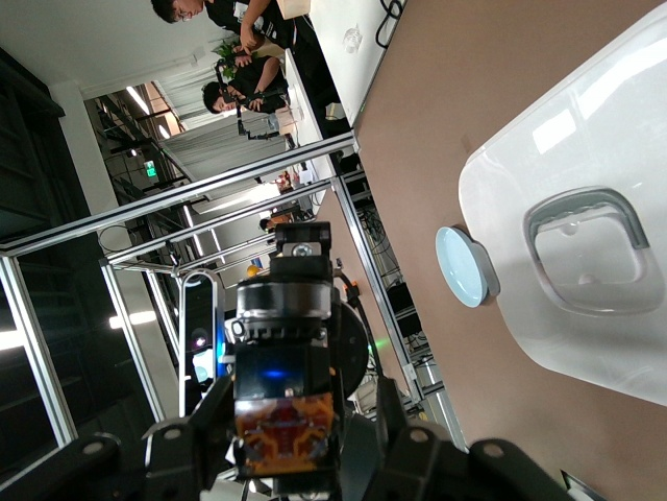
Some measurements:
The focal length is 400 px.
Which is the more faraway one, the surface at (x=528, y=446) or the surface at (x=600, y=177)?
The surface at (x=528, y=446).
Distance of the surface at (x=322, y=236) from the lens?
6.4 inches.
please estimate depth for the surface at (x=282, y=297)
4.8 inches.
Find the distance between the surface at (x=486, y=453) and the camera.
4.1 inches.
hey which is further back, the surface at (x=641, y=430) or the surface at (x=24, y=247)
The surface at (x=24, y=247).
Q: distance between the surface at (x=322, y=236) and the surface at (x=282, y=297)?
1.9 inches.
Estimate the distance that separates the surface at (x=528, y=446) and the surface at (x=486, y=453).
36.5 inches.
